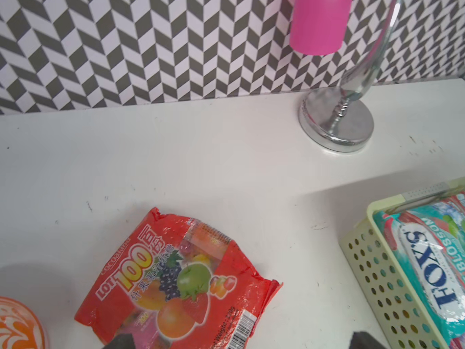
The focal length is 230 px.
**Side of the red candy bag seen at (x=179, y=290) with respect to the end effector: left or right?**
left

**What's the spacing between the jaw tips and the pale green basket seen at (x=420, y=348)?**
10.4 in

**Report the distance the red candy bag lies ahead of the fingertips along the gripper's heading.**
4.6 in

